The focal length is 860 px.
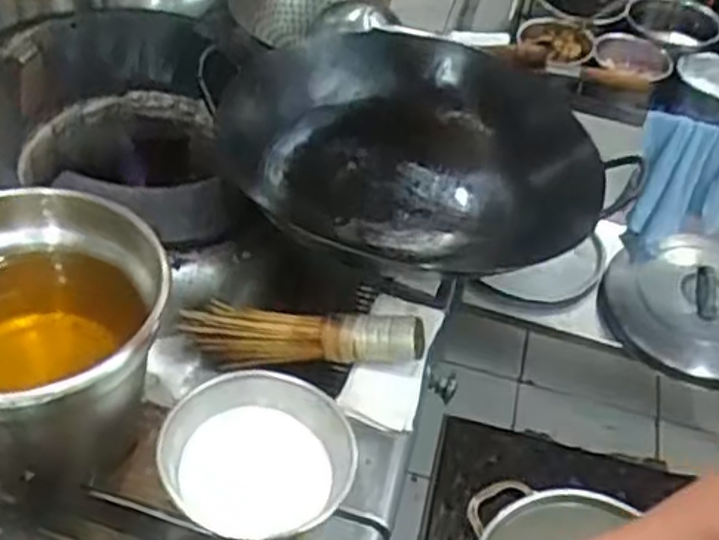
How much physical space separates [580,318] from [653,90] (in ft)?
2.130

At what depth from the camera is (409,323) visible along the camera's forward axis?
0.912 m

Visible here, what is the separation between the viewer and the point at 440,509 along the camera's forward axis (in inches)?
67.49

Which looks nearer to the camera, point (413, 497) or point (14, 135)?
point (14, 135)

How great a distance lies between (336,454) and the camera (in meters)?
0.816

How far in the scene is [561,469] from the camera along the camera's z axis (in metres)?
1.792

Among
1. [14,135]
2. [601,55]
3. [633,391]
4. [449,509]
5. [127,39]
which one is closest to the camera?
[14,135]

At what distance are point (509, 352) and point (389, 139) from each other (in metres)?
0.998

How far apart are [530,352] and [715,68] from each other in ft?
2.814

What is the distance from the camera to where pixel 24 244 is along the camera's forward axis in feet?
2.500

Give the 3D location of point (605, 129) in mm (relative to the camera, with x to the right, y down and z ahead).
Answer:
(389, -223, 1365)

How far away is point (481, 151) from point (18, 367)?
0.630m

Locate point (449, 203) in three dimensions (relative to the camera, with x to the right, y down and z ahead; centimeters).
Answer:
(10.9, -8.2, 105.2)

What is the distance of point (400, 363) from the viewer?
91.9 cm

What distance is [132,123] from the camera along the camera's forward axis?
4.077 ft

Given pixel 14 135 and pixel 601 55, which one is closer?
pixel 14 135

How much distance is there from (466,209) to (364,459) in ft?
1.041

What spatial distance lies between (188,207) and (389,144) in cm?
28.1

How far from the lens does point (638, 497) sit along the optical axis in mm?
1786

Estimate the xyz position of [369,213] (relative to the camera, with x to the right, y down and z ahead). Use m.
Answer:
(0.011, -0.068, 1.037)

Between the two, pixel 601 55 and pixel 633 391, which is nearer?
pixel 601 55

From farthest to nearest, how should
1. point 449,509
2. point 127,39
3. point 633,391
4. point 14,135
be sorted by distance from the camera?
point 633,391, point 449,509, point 127,39, point 14,135

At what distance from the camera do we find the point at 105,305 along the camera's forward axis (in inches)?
33.47
